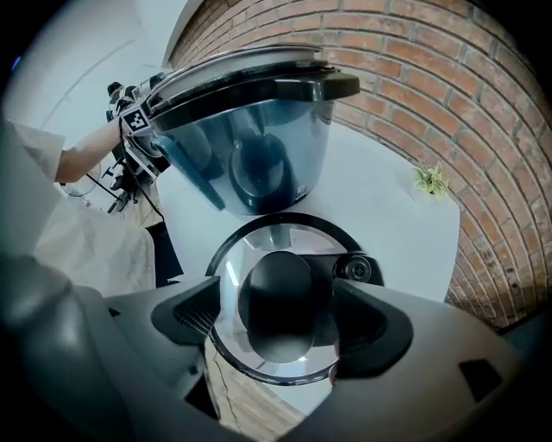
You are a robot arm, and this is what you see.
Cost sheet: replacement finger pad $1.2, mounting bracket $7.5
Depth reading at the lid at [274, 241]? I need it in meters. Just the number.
0.203
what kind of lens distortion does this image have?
fisheye, with dark corners
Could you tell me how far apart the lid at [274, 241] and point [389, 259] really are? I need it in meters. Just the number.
0.195
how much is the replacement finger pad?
The replacement finger pad costs $1.2.
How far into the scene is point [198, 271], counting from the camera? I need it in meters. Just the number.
0.209
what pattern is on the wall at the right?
It has rows of reddish-brown bricks with lighter mortar lines.
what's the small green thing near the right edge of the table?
a small plant
